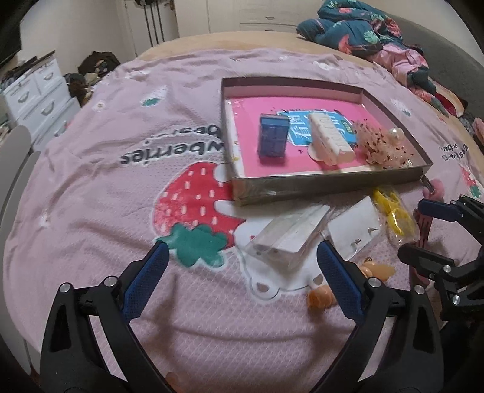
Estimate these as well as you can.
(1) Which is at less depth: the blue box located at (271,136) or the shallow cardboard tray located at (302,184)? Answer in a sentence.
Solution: Measured from the camera, the closer of the blue box located at (271,136) and the shallow cardboard tray located at (302,184) is the shallow cardboard tray.
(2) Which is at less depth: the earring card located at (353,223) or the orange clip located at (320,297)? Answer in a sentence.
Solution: Measured from the camera, the closer of the earring card located at (353,223) and the orange clip located at (320,297) is the orange clip.
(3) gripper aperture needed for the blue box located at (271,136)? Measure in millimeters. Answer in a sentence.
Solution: The estimated width of the blue box located at (271,136) is 30 mm.
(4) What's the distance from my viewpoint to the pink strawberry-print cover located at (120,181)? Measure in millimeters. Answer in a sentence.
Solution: The pink strawberry-print cover located at (120,181) is at a depth of 190 mm.
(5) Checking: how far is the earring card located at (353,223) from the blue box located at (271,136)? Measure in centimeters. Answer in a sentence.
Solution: The blue box located at (271,136) lies at a distance from the earring card located at (353,223) of about 11.8 cm.
